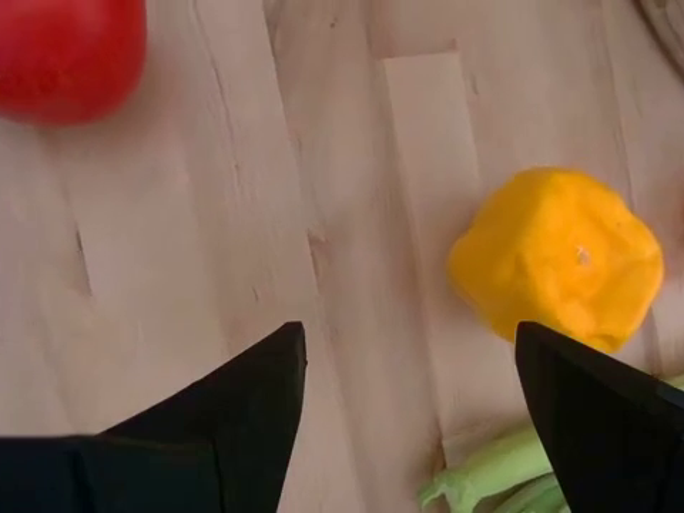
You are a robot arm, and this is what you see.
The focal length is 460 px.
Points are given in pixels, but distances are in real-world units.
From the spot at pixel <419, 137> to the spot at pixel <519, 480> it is 17.4 centimeters.
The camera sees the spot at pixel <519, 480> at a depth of 21.6 centimeters.
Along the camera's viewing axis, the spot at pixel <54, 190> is 19.9 centimeters out.
